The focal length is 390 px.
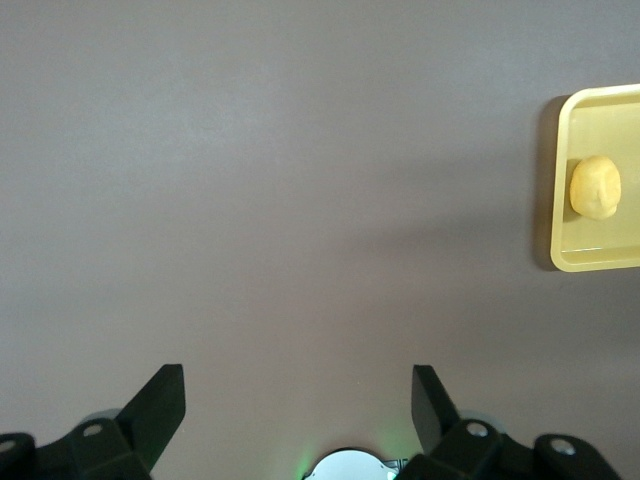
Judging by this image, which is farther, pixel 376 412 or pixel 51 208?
pixel 376 412

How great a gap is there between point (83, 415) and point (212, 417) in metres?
0.234

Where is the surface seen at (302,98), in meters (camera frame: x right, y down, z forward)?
(-0.029, -0.207, 0.550)

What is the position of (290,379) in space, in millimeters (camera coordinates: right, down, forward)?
(-56, 232, 663)

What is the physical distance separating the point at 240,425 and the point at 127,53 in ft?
2.045

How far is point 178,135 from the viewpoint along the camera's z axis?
0.566m

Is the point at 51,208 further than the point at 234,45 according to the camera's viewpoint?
Yes

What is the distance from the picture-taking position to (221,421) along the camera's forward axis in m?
0.688

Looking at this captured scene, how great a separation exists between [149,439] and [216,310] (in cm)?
52.8

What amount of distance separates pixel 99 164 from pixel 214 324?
304mm

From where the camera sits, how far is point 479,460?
9.2 centimetres

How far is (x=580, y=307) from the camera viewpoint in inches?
24.42

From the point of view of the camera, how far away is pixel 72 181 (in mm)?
585

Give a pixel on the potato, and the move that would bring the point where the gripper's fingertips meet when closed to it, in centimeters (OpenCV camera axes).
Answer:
(596, 186), offset (38.8, -14.2, 36.6)

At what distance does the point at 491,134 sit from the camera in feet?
1.827

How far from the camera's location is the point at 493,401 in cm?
66.6

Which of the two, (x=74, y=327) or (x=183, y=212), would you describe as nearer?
(x=183, y=212)

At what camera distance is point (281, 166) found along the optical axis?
1.883 ft
